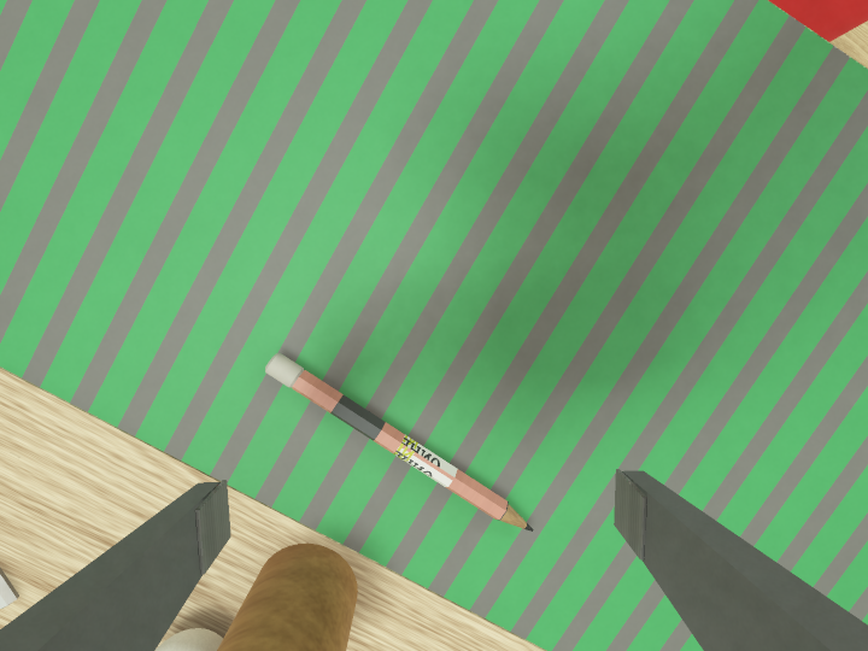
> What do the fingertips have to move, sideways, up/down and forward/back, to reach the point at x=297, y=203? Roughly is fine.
left by 5 cm, up by 9 cm, forward by 8 cm
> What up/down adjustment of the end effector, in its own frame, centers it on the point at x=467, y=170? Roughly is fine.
up by 10 cm
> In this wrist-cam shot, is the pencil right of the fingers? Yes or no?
no
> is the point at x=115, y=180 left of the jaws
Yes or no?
yes
